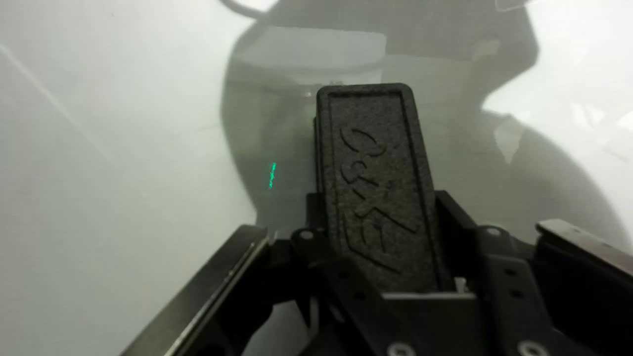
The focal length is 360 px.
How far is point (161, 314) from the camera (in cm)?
8.6
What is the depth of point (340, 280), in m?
0.092
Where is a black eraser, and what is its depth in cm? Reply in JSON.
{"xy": [378, 186], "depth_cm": 15.7}
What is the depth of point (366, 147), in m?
0.167
